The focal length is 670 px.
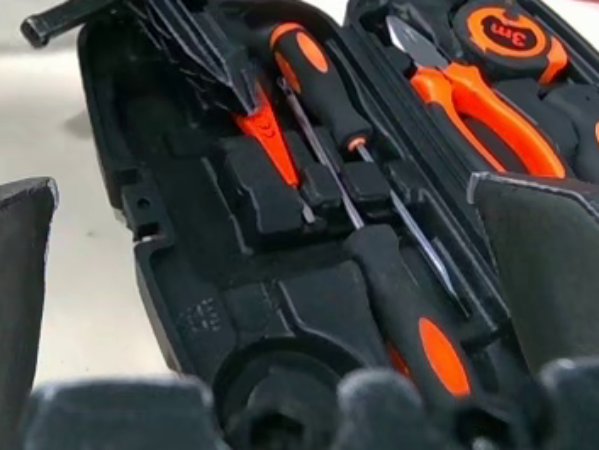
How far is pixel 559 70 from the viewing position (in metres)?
0.370

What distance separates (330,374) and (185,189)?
3.77 inches

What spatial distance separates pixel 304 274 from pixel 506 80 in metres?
0.175

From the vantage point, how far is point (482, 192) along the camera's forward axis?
102 mm

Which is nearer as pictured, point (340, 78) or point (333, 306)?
point (333, 306)

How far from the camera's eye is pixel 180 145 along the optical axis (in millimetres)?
286

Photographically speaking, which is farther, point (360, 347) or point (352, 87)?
point (352, 87)

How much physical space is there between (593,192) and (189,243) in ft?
0.639

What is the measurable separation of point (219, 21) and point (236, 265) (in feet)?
0.363

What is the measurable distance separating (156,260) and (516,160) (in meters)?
0.172

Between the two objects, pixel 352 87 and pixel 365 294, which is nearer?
pixel 365 294

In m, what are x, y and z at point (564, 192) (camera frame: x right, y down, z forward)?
(0.030, -0.004, 0.080)

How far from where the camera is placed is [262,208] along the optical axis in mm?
266

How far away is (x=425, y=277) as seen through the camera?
0.881 ft

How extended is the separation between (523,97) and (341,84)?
9.5cm

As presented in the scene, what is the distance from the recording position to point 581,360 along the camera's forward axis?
0.080m

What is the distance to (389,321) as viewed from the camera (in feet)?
0.816

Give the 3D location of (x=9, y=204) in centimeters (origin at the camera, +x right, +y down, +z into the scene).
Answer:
(-3.5, -0.2, 7.9)

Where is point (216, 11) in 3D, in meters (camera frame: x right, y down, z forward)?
(-0.037, -0.095, 0.291)

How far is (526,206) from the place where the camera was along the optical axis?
8.8 cm

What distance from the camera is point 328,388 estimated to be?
0.229 m
